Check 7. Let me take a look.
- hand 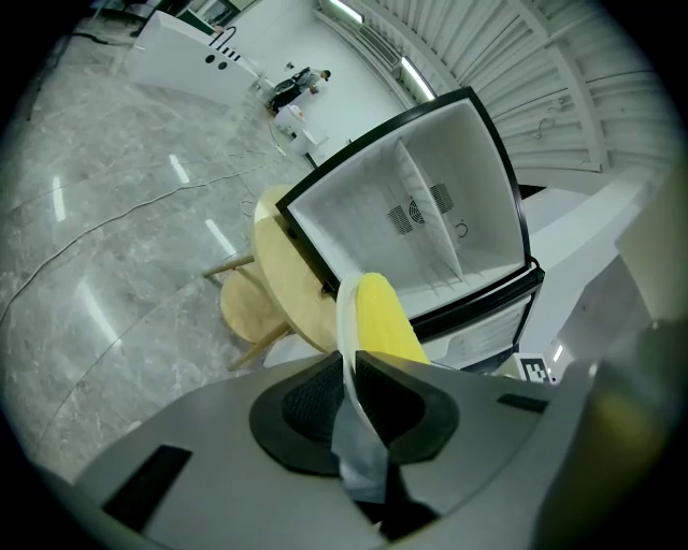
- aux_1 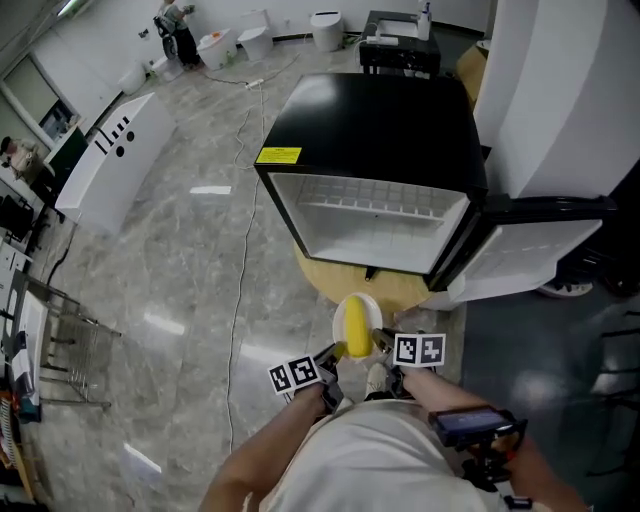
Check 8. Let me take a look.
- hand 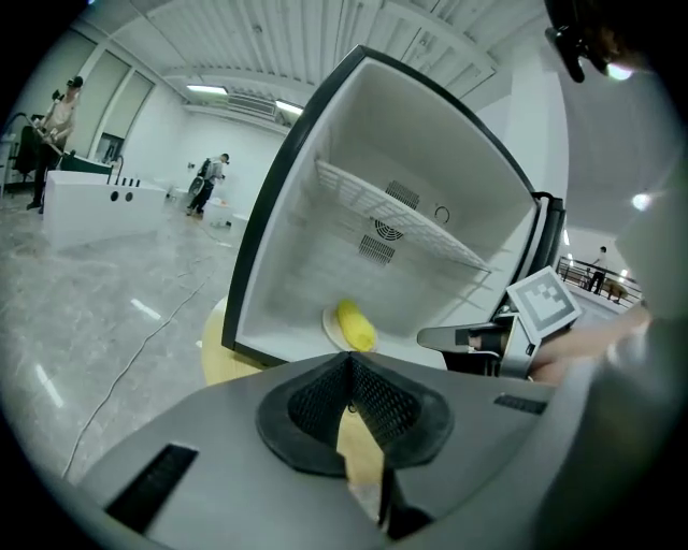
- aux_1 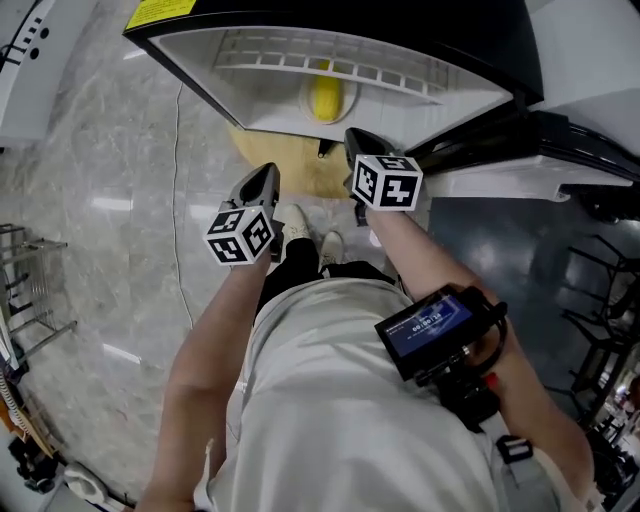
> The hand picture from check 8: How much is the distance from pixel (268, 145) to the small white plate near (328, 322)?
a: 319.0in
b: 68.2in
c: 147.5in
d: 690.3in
c
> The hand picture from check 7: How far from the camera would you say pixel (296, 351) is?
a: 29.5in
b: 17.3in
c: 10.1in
a
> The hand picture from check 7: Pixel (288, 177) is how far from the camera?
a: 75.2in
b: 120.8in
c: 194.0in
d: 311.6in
a
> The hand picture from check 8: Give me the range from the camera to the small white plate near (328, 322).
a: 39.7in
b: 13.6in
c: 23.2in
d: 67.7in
b
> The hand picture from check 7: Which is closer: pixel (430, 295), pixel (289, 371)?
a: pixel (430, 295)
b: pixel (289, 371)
b
